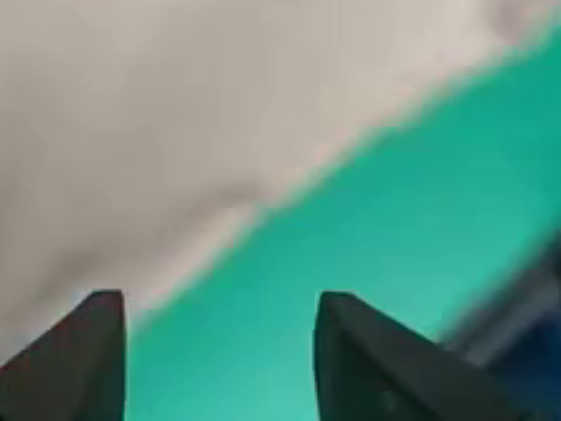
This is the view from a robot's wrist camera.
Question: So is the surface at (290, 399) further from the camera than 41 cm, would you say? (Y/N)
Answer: N

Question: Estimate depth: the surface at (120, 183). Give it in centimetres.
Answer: 18.7 cm

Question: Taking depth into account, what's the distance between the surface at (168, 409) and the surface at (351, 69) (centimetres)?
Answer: 9.7 cm

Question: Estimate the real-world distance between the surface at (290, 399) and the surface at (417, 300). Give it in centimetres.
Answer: 4.6 cm

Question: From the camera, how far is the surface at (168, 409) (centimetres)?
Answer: 20.5 cm

